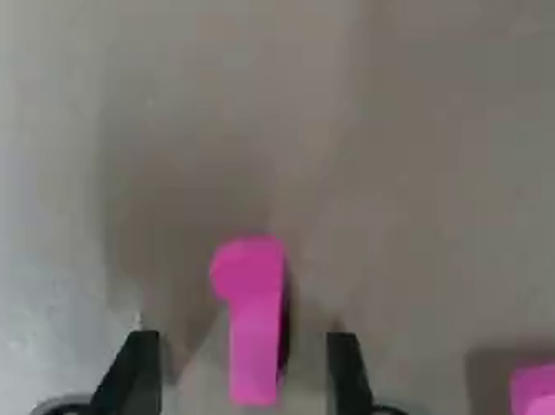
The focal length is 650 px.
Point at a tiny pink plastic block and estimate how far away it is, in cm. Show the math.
Location: (248, 263)
Edge pixels: (246, 238), (246, 404)
Apparent size = 404 − 238 = 166 px
Actual size ≈ 3.9 cm
Distance from the camera = focal length × actual size / apparent size = 650 × 3.9 / 166 = 15.3 cm
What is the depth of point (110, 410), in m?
0.113
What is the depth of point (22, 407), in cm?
16.7
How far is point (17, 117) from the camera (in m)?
0.152
